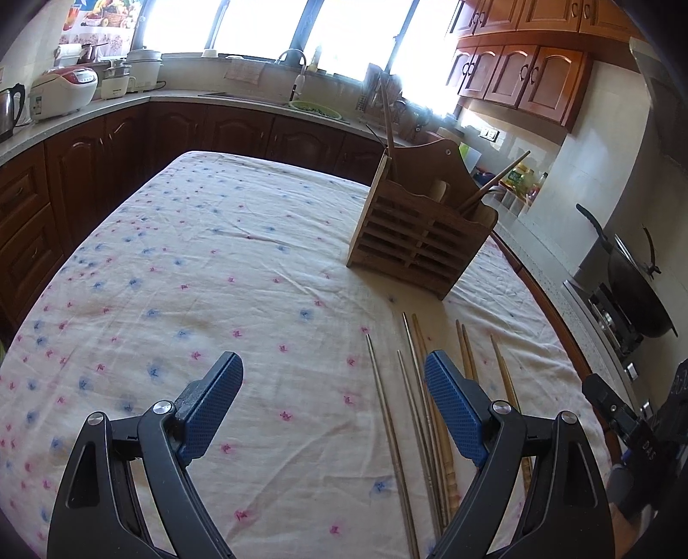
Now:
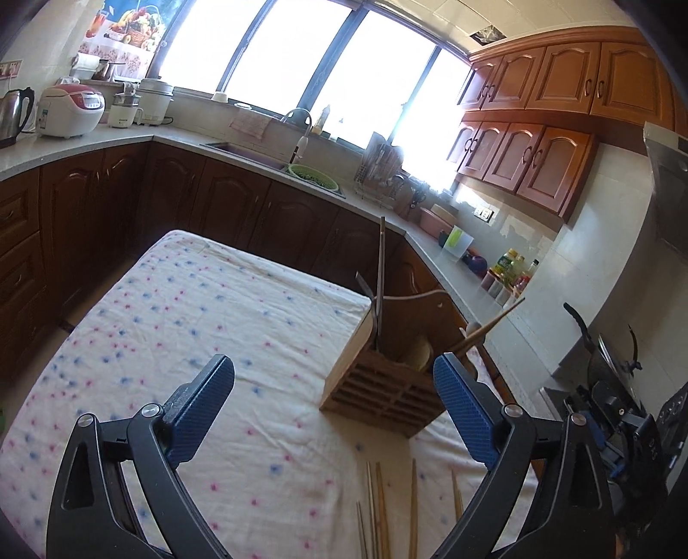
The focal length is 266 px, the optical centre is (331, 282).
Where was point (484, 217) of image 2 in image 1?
[490, 137]
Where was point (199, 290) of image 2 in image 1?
[218, 185]
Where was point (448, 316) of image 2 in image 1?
[458, 165]
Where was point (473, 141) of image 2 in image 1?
[470, 65]
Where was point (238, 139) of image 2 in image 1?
[234, 88]
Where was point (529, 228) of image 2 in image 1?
[536, 147]
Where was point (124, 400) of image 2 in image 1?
[146, 265]
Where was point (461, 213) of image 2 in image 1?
[467, 135]
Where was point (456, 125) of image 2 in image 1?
[452, 52]
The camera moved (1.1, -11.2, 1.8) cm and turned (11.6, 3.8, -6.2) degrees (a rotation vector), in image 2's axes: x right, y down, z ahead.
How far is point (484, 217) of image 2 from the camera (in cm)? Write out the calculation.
In image 1: (490, 137)
Lens distortion: too large to triangulate
Depth by eye ≈ 151.4 cm
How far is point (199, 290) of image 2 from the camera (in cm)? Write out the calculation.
In image 1: (218, 185)
Lens distortion: too large to triangulate
Depth by eye ≈ 38.0 cm
